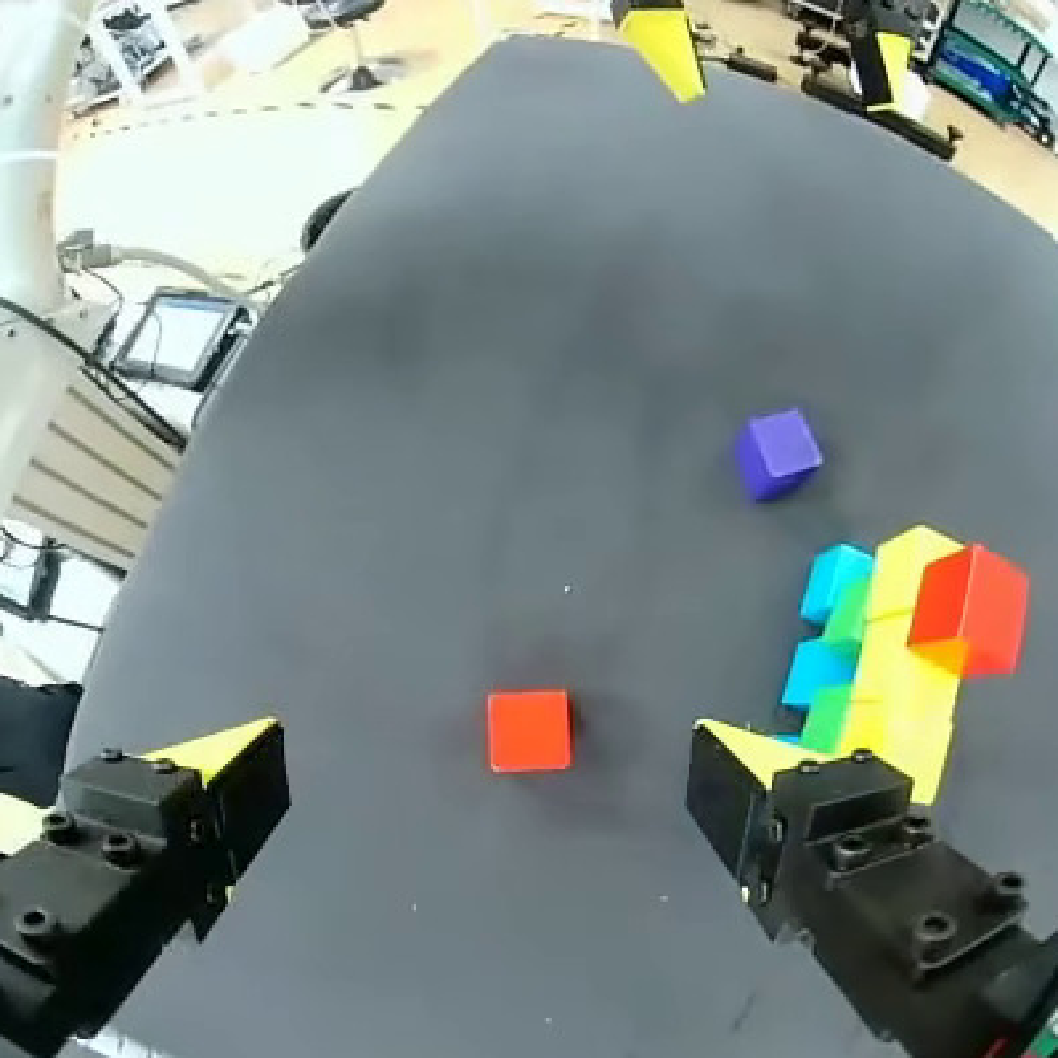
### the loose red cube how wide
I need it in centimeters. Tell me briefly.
3.2 centimeters or so.

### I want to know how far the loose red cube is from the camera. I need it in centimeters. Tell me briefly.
Depth: 20.0 centimeters.

